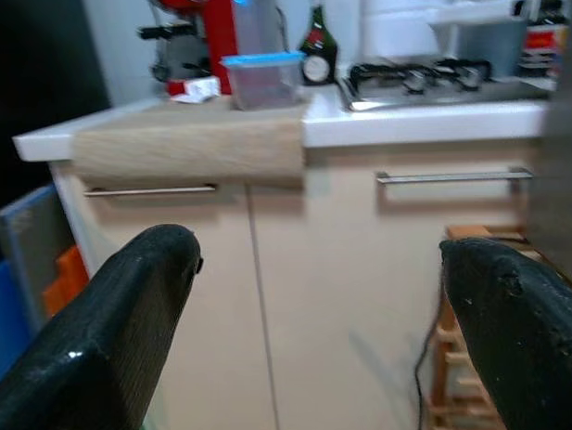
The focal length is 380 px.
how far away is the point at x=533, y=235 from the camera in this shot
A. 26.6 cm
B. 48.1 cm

B.

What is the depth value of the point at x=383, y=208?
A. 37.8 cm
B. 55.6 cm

B.

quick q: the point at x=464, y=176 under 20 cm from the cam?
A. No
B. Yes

A.

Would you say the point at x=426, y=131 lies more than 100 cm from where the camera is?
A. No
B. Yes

A.

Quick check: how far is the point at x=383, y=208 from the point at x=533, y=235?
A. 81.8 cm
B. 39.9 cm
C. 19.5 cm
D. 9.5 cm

C.

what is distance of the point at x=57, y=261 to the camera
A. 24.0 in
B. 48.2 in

A.

